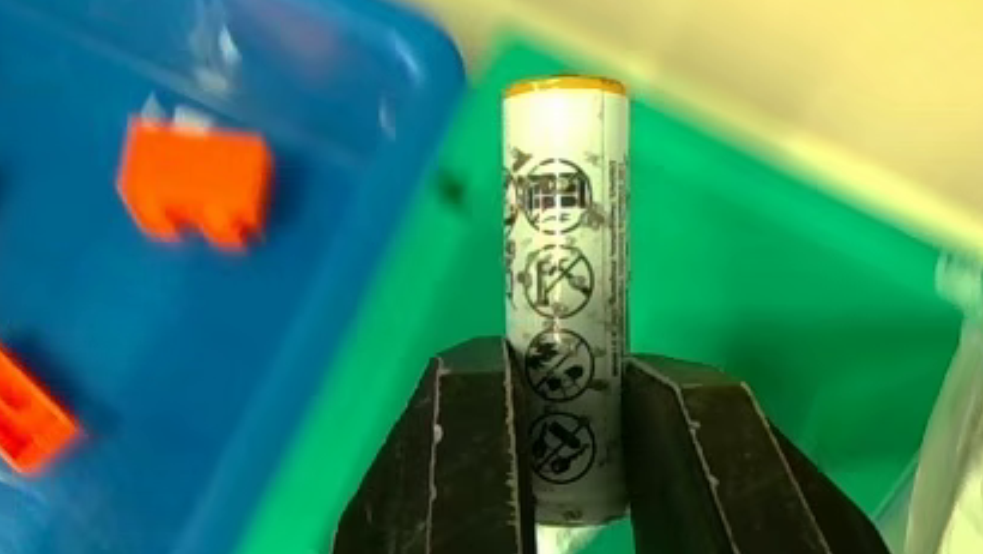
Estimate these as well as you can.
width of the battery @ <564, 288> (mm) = 13
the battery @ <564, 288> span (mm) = 49
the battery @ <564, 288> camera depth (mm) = 101
